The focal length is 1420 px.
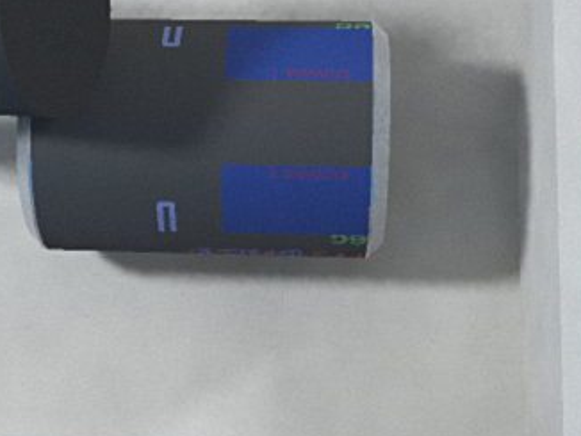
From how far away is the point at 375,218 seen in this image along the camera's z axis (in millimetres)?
424

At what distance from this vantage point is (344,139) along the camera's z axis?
0.41 meters

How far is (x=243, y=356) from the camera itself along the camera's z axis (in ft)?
1.54

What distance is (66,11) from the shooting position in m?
0.39

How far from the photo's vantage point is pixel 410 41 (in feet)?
1.64

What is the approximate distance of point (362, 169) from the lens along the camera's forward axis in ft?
1.36

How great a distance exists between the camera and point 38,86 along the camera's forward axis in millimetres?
378
